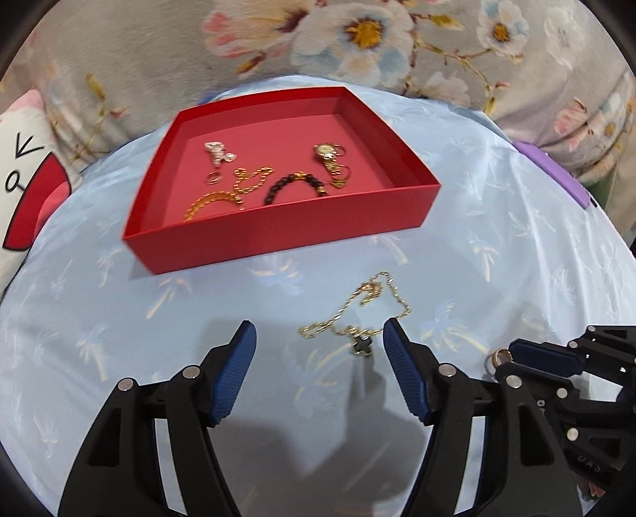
Is distance camera to the surface at column 373, row 244 smaller than 0.08 m?
[1] No [2] Yes
1
depth from camera for the red tray seen at column 278, row 233
[1] 0.167 m [2] 0.093 m
1
Which has the larger depth value, the black clover charm seen at column 362, row 344 or the surface at column 227, row 119?
[1] the surface at column 227, row 119 [2] the black clover charm seen at column 362, row 344
1
How far away from the viewer does the surface at column 189, row 155 sit?
[1] 0.266 m [2] 0.187 m
1
Estimate the camera's range to the surface at column 421, row 397.
[1] 0.132 m [2] 0.065 m
2
Is it the case that the surface at column 176, row 185 lies farther from the camera than the surface at column 143, row 159?
[1] Yes [2] No
2
Is the surface at column 326, row 186 less than 0.4 m out from the lens?
[1] No [2] Yes
2
